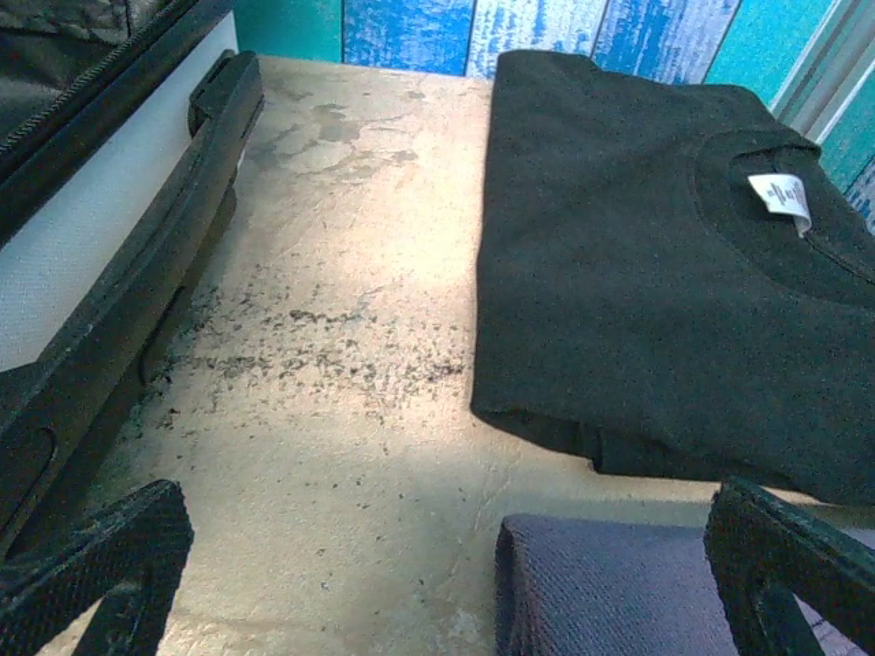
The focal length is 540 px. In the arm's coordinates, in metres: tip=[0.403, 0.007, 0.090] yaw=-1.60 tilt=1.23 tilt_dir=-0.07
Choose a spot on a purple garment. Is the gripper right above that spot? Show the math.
Purple garment: pixel (584, 586)
Where the gripper would land: (414, 625)
Offset right in the image ≈ 0.042 m
Offset up in the image ≈ 0.002 m
Image right, in the arm's axes = (cos(yaw), sin(yaw)) = (cos(-1.60), sin(-1.60)) = (-0.029, -1.000)
Image up, in the arm's axes = (-sin(yaw), cos(yaw)) = (1.000, -0.029)
Move = offset right × image right + offset up × image up = 0.042 × (-0.029, -1.000) + 0.002 × (1.000, -0.029) = (0.001, -0.042) m
Goal = tip + move = (0.403, 0.007) + (0.001, -0.042) = (0.404, -0.035) m
Length of the move = √(0.001² + (-0.042)²) = 0.042 m
Lined up (within 0.02 m)? 0.042 ≥ 0.02, so no
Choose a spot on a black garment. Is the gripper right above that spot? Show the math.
Black garment: pixel (666, 334)
Where the gripper would land: (414, 625)
Offset right in the image ≈ 0.102 m
Offset up in the image ≈ 0.110 m
Image right, in the arm's axes = (cos(yaw), sin(yaw)) = (cos(-1.60), sin(-1.60)) = (-0.029, -1.000)
Image up, in the arm's axes = (-sin(yaw), cos(yaw)) = (1.000, -0.029)
Move = offset right × image right + offset up × image up = 0.102 × (-0.029, -1.000) + 0.110 × (1.000, -0.029) = (0.107, -0.105) m
Goal = tip + move = (0.403, 0.007) + (0.107, -0.105) = (0.510, -0.098) m
Length of the move = √(0.107² + (-0.105)²) = 0.150 m
Lined up (within 0.02 m)? 0.150 ≥ 0.02, so no
